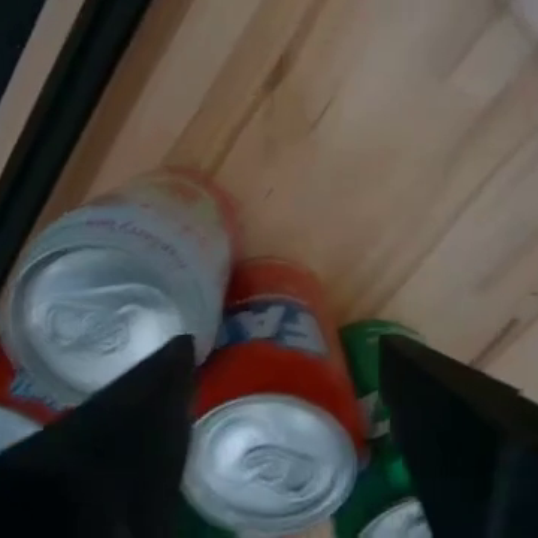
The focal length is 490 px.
Does the silver-white can at (x=115, y=284) appear to the left or to the right of the red can at (x=265, y=411) in the frame? Answer: Left
Assuming the silver-white can at (x=115, y=284) stays put, should the red can at (x=265, y=411) be carried down or up in the picture to reach it? Answer: Up
Does forward motion of 1 cm put the gripper's fingertips on the far side of the point level with the red can at (x=265, y=411)? Answer: No
Looking at this image, if the gripper moves 5 cm forward, will the fingertips stop short of the silver-white can at (x=115, y=284)? Answer: No
